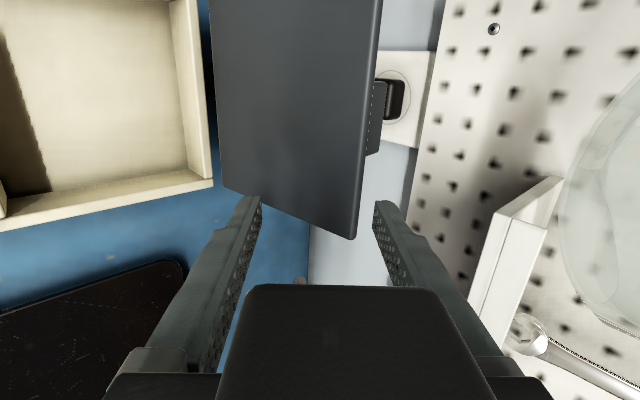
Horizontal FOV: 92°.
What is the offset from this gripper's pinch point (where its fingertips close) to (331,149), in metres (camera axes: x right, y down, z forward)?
(0.008, -0.035, 0.007)

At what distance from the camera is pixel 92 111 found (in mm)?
213

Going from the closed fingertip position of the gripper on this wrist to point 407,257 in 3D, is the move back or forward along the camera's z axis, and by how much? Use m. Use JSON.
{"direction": "back", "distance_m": 0.052}

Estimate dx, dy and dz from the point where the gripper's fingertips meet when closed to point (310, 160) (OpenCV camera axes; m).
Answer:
(-0.005, -0.030, 0.019)

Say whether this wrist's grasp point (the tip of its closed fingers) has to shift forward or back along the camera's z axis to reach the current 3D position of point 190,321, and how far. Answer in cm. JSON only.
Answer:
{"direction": "back", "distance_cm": 8.7}

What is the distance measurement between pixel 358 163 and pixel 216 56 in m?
0.13

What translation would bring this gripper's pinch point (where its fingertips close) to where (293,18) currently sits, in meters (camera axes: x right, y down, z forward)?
(-0.013, -0.103, -0.003)

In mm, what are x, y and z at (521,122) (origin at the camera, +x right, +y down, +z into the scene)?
(138, -53, 213)

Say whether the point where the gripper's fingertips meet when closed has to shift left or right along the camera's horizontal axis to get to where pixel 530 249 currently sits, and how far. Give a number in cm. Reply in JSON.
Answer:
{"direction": "right", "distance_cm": 9.4}

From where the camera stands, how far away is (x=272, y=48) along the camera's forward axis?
0.18 metres

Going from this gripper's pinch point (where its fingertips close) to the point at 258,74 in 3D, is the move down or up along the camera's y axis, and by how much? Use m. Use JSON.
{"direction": "up", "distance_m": 0.085}

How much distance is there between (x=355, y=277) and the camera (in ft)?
1.37

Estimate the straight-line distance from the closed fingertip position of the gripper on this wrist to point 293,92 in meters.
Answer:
0.07

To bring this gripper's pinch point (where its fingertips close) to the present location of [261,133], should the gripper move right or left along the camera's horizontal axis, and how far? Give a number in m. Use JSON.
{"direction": "left", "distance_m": 0.038}

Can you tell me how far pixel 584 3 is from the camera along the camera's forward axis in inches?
6.96

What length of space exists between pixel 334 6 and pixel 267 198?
126mm

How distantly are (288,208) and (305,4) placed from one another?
0.12 meters

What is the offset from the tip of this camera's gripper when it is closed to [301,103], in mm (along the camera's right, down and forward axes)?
(-10, -62, 11)

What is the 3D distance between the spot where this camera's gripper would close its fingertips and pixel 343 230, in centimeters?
2.7

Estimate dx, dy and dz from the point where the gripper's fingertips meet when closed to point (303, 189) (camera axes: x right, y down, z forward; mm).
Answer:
(-9, -13, 29)
